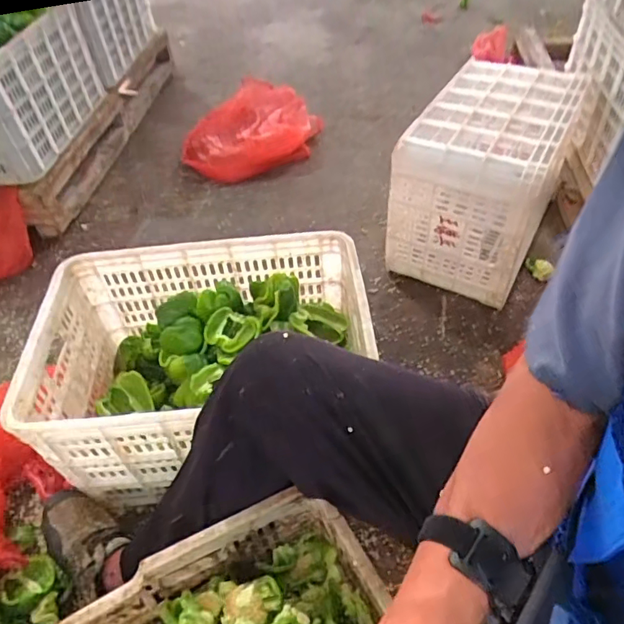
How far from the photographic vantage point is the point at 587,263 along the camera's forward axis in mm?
336

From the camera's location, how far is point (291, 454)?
0.52 metres

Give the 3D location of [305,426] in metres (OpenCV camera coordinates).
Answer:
(-0.007, 0.115, 0.501)

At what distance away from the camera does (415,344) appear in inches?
41.77

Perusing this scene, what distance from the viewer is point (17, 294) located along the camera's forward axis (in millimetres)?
1228

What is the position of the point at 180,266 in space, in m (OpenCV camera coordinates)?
(-0.241, -0.083, 0.908)

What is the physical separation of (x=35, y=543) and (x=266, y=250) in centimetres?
62.8

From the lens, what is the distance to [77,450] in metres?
0.71

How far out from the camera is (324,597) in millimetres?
593

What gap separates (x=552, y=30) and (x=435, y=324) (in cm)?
188.2

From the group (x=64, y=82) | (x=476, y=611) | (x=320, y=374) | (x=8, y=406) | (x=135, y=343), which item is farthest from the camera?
(x=64, y=82)

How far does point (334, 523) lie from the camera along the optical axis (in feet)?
1.87

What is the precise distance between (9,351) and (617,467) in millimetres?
1180

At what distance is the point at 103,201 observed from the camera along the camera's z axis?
4.811ft

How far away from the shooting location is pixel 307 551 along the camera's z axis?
65.7 cm

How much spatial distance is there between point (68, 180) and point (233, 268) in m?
0.81

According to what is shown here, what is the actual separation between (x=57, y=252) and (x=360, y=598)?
1.19 metres

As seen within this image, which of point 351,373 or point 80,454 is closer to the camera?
point 351,373

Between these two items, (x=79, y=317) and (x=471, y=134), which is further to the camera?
(x=471, y=134)

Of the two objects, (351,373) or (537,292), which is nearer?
(351,373)

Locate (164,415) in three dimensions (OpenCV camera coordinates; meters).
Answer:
(-0.191, 0.135, 0.645)

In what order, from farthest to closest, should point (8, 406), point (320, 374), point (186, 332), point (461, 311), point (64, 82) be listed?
point (64, 82) → point (461, 311) → point (186, 332) → point (8, 406) → point (320, 374)

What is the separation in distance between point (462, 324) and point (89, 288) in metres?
0.77
